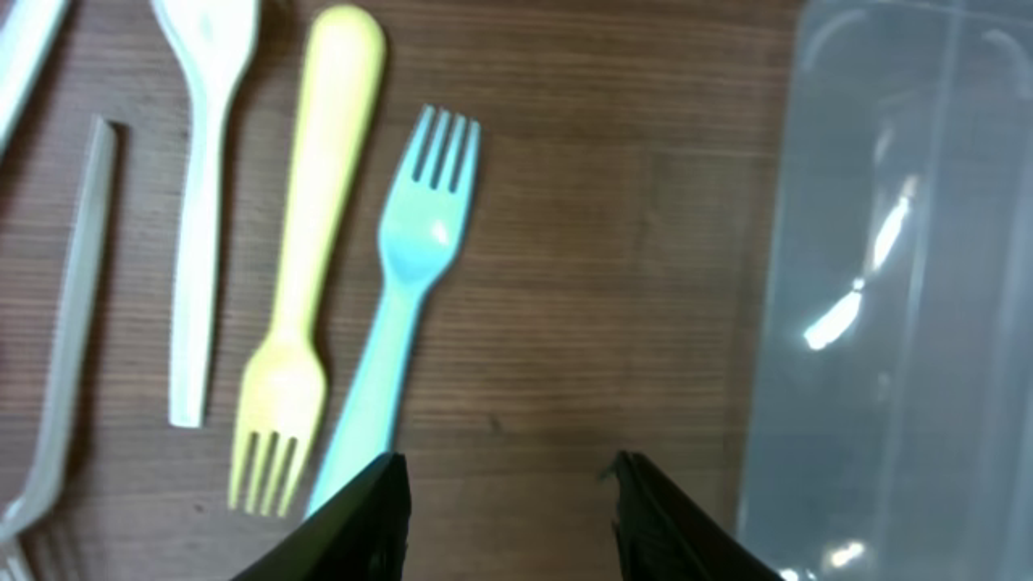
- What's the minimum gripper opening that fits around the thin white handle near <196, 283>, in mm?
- 12 millimeters
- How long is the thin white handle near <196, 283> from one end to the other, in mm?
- 104 millimeters
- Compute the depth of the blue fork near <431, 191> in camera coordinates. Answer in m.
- 0.172 meters
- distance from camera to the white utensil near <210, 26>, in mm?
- 153 millimeters
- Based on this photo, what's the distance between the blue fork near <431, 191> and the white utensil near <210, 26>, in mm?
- 79 millimeters
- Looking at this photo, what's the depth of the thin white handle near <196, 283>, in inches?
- 6.5 inches
